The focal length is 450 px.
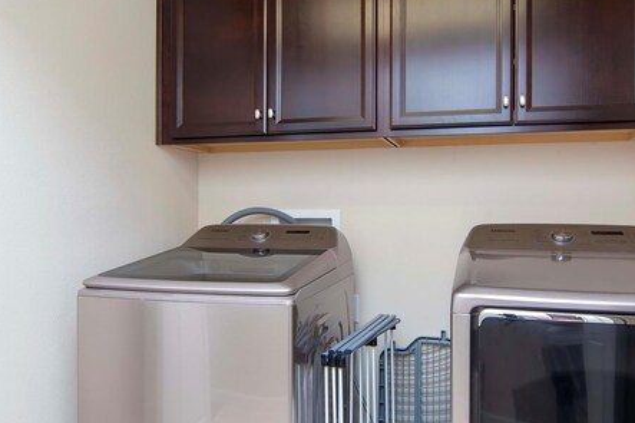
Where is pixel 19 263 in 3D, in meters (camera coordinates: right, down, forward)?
(-0.79, 0.14, 1.28)

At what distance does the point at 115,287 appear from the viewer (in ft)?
4.28

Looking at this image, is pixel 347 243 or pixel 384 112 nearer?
pixel 384 112

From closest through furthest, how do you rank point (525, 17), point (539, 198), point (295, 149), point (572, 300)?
point (572, 300) → point (525, 17) → point (539, 198) → point (295, 149)

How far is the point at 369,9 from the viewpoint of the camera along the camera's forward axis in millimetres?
1511

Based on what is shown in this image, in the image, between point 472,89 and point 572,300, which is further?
point 472,89

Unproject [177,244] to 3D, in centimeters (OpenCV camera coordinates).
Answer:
(-58, 14, 195)

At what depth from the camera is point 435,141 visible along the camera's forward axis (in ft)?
5.51

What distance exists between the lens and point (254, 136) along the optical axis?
169 centimetres

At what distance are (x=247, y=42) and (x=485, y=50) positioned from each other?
33.5 inches

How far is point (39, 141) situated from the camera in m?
1.33

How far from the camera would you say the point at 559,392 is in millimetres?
926

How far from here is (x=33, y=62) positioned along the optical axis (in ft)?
4.30

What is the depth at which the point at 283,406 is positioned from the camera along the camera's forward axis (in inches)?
44.2

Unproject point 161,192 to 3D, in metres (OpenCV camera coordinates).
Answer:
(-0.61, -0.08, 1.85)

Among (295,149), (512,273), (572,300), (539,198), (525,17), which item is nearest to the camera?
(572,300)

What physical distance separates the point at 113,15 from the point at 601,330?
1.72m

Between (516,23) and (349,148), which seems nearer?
(516,23)

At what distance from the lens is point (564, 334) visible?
0.92m

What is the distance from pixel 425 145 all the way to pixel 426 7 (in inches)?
20.3

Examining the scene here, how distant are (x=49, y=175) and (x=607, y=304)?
1.48 meters

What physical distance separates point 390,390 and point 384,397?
35 mm

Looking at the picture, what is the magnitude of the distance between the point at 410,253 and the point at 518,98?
2.42 feet
